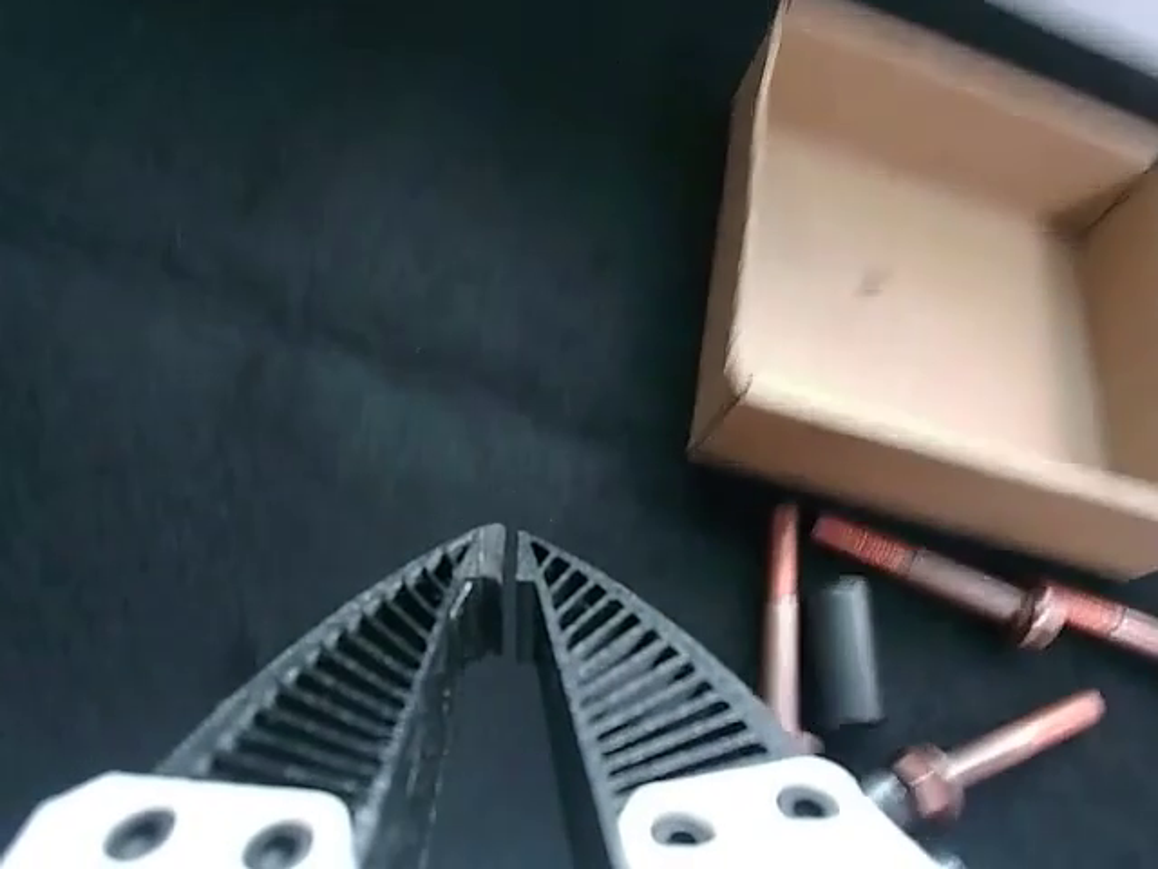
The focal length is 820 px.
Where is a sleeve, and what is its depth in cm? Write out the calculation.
Pixel: (844, 650)
Opposite edges: (834, 580), (848, 726)
Size in the image = sqrt((848 - 834)^2 + (726 - 580)^2) = 147 px
Actual size: about 3.3 cm
Distance from the camera = focal length * actual size / size in the image = 820 * 3.3 / 147 = 18.4 cm
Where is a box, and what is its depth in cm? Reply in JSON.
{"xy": [871, 464], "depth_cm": 20.4}
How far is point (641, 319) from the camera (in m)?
0.242
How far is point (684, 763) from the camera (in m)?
0.085
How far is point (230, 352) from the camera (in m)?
0.198
